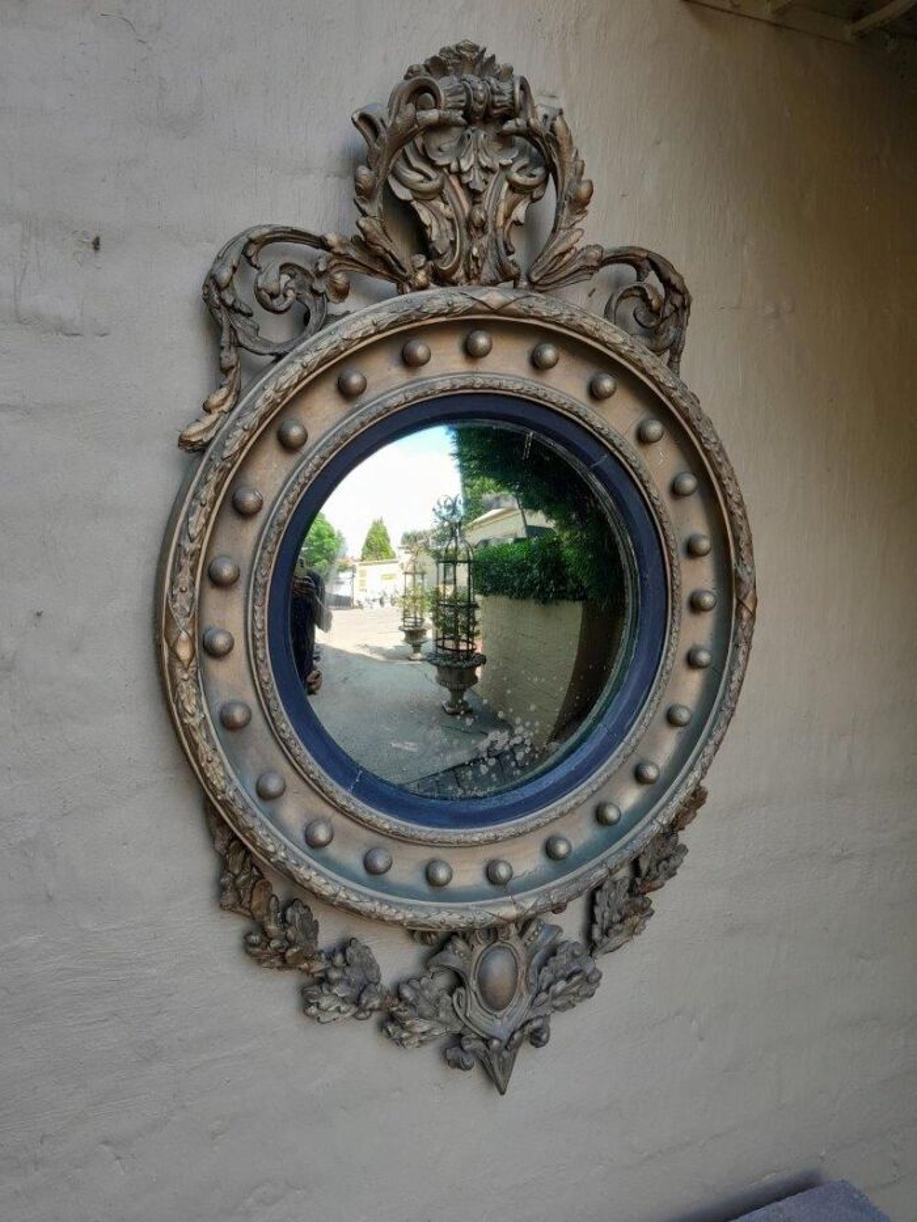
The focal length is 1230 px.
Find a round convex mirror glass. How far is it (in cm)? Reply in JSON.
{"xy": [463, 608], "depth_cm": 129.2}
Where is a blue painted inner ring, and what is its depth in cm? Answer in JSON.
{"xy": [617, 702], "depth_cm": 136.6}
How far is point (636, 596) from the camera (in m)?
1.36
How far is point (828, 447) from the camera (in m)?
1.54
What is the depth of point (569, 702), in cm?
136.1
